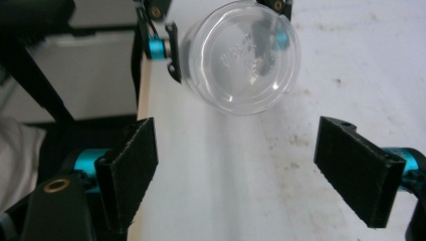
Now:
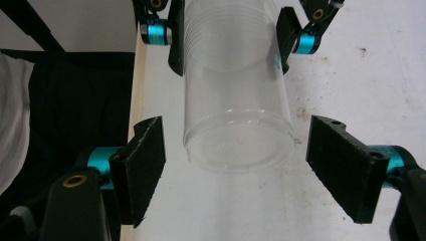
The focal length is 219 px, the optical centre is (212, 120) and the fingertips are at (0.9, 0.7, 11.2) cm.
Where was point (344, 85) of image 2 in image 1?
[328, 112]
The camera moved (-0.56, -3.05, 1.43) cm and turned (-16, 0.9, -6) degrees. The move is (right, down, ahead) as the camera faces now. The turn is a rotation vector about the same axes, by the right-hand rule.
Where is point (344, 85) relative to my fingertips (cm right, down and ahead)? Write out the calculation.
Match in image 1: (328, 112)
Lens distortion: small
Without the rotation = (328, 112) rotated by (16, -0.9, 6) degrees = (332, 62)
Parallax in y = 62 - 85 = -23 px
Pixels from centre = 62 - 120 = -58 px
Depth = (focal length * move down - pixels from centre * move ahead) / parallax = (219 * (-3.05) - (-58) * 1.43) / (-23) = (-667.95 - (-82.94)) / (-23) = -585.01 / (-23) = 25.4 cm
Right of the camera = (x - centre x) * depth / focal length = (344 - 212) * 25.4 / 219 = 15.3 cm
Down from the camera = (y - centre y) * depth / focal length = (85 - 120) * 25.4 / 219 = -4.1 cm
From the fingertips = (right, down, depth) - fingertips = (15.3, -4.1, 25.4) - (0.9, 0.7, 11.2) = (14.4, -4.8, 14.2) cm
Between the fingers? no
